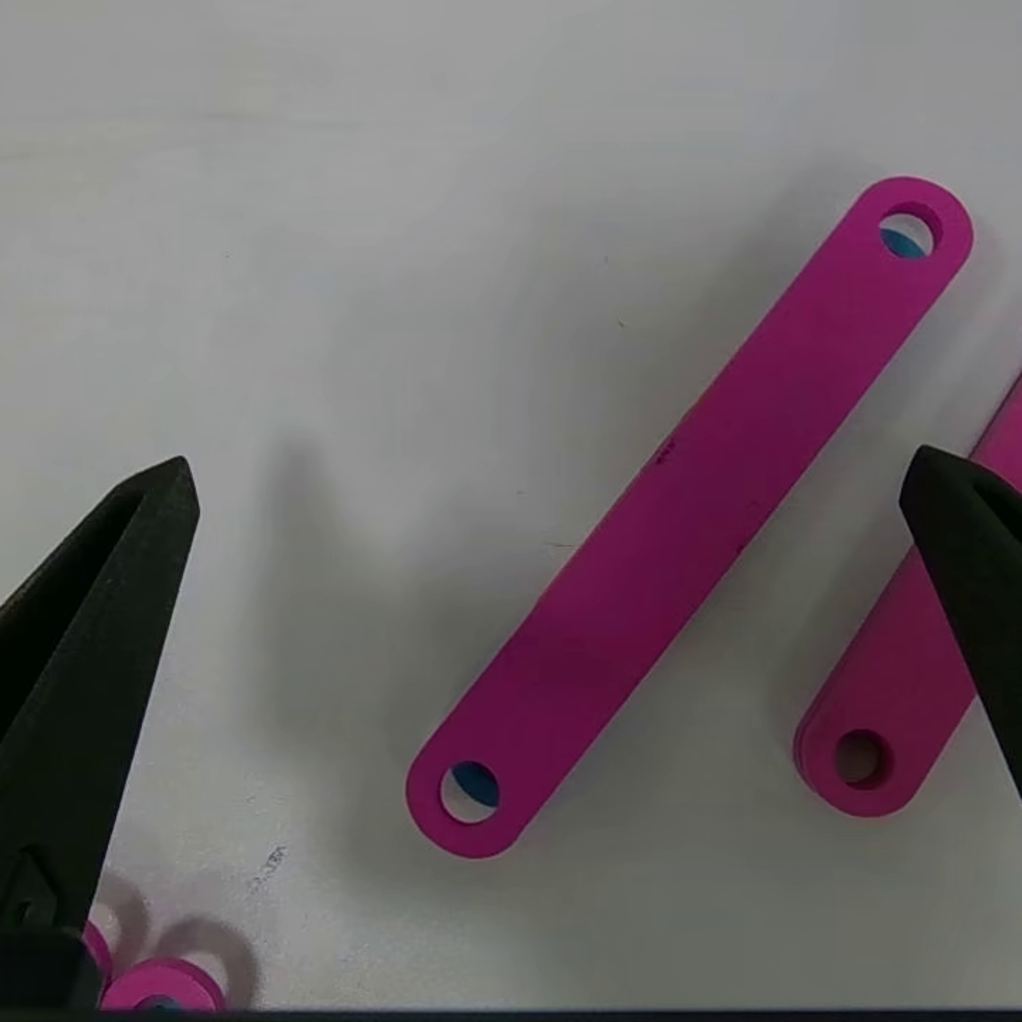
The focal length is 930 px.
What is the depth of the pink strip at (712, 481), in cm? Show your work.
Actual span: about 13.1 cm
Edge pixels: (434, 839), (941, 189)
Span in the image = sqrt((941 - 434)^2 + (839 - 189)^2) = 824 px
Depth = focal length * actual span / span in the image = 930 * 13.1 / 824 = 14.8 cm
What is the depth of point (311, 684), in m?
0.15
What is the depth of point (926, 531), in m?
0.12
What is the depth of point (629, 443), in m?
0.16
